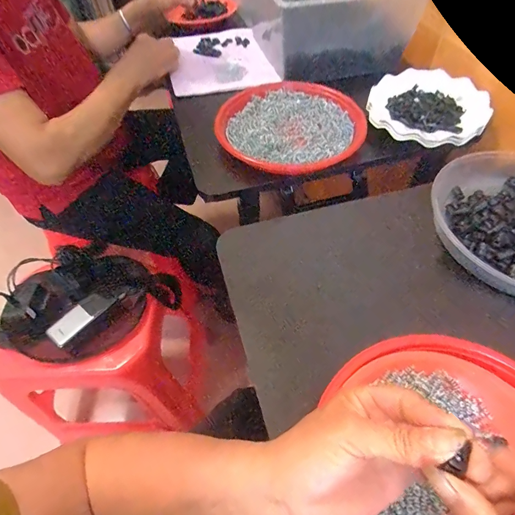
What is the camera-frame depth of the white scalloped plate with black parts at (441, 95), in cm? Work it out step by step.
Opposite edges: (370, 91), (490, 120)
True span across the view ≈ 20.7 cm
Span in pixels = sqrt((490 - 370)^2 + (120 - 91)^2) = 123 px
Focal length ≈ 340 px
Distance from the camera = focal length * true span / span in pixels = 340 * 20.7 / 123 = 57.2 cm
